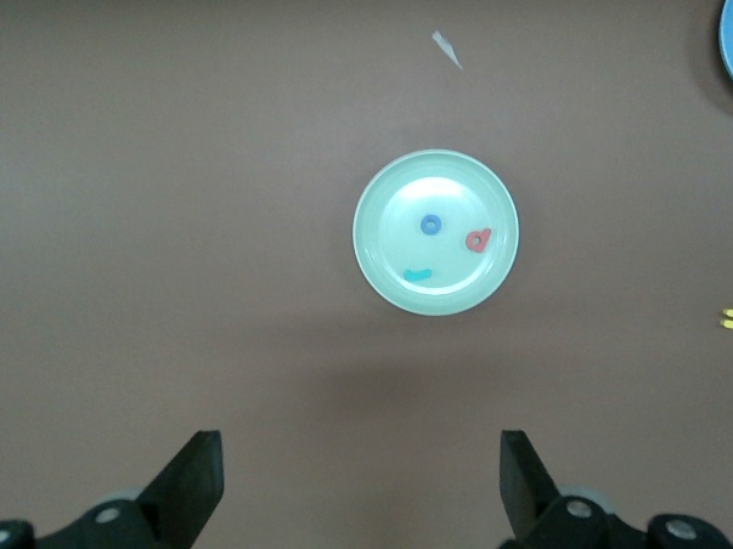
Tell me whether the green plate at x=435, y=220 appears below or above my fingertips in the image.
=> above
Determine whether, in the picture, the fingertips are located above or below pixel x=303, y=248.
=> below
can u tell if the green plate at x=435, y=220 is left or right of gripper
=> right
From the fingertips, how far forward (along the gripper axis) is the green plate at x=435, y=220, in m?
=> 0.424
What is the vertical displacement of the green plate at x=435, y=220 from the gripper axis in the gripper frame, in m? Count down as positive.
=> -0.078
